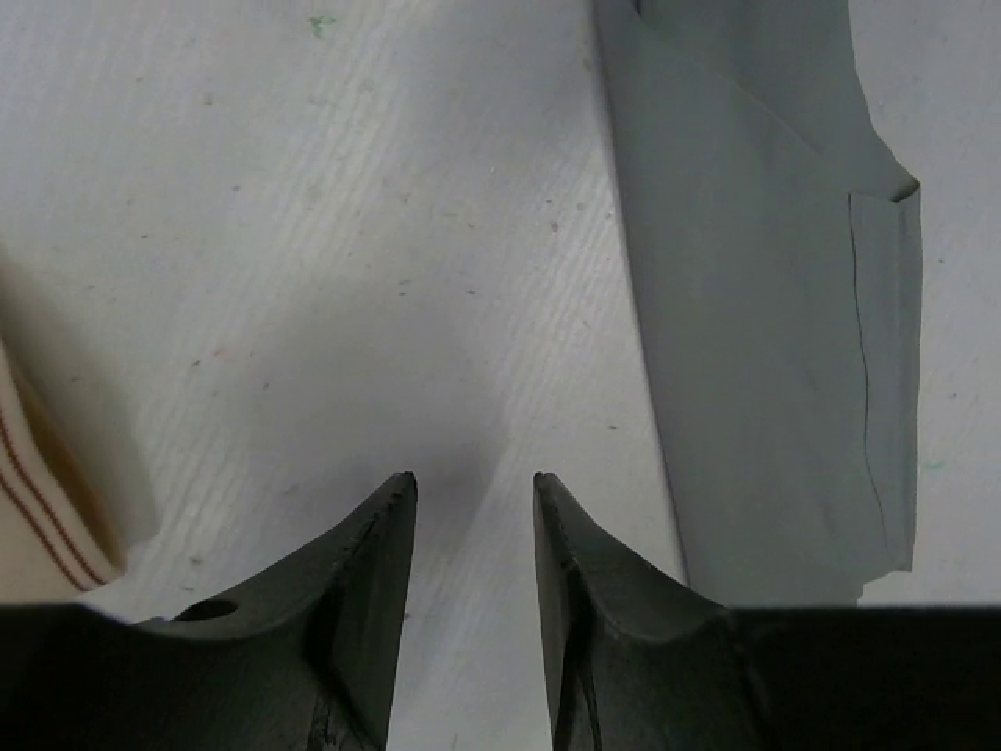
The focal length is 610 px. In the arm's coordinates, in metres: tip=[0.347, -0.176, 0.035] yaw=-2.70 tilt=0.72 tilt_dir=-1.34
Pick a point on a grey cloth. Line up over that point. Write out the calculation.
Grey cloth: pixel (770, 207)
Spot straight below the gripper: (464, 455)
Gap right in the image ≈ 0.094 m
Gap up in the image ≈ 0.072 m
Image right, in the arm's axes = (cos(yaw), sin(yaw)) = (cos(-2.70), sin(-2.70)) = (-0.904, -0.427)
Image up, in the arm's axes = (-sin(yaw), cos(yaw)) = (0.427, -0.904)
Move = gap right × image right + gap up × image up = 0.094 × (-0.904, -0.427) + 0.072 × (0.427, -0.904) = (-0.054, -0.105) m
New position = tip + move = (0.347, -0.176) + (-0.054, -0.105) = (0.293, -0.281) m
Length of the move = √((-0.054)² + (-0.105)²) = 0.118 m
Lined up to begin with (within 0.02 m)? 0.118 ≥ 0.02, so no
